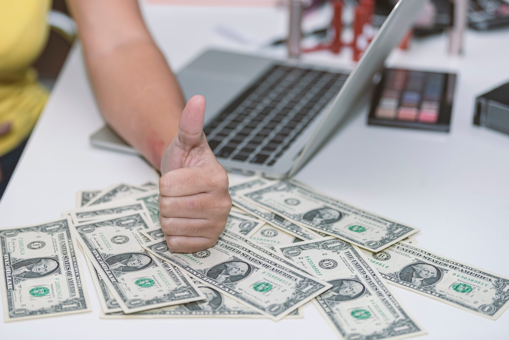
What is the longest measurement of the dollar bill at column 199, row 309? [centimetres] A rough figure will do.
17
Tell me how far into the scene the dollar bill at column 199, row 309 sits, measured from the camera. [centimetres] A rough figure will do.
63
